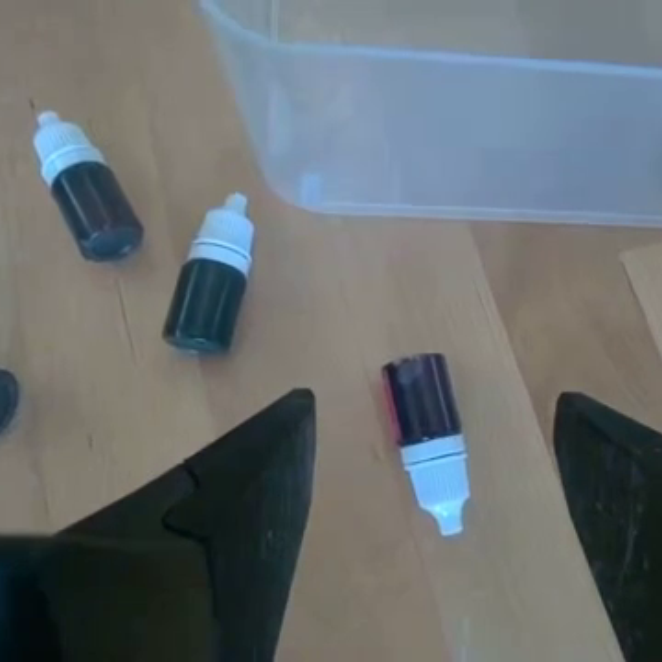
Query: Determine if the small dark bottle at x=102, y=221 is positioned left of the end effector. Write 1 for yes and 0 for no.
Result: 1
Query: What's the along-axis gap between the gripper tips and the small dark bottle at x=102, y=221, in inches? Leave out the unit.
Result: 2.8
